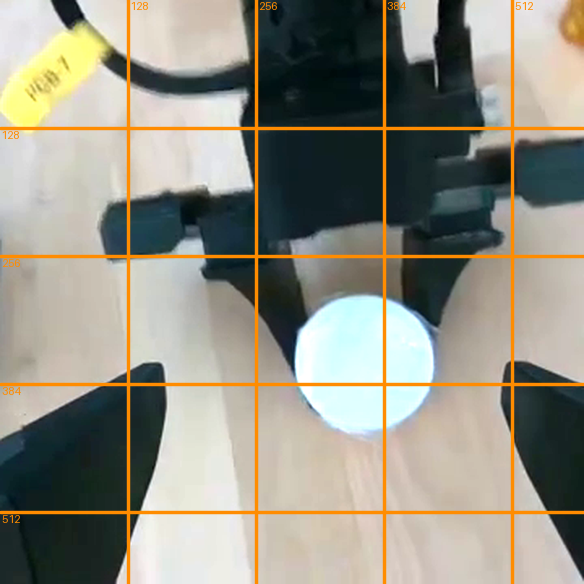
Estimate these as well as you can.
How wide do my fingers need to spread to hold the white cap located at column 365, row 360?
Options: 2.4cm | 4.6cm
4.6cm
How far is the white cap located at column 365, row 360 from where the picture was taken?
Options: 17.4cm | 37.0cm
17.4cm
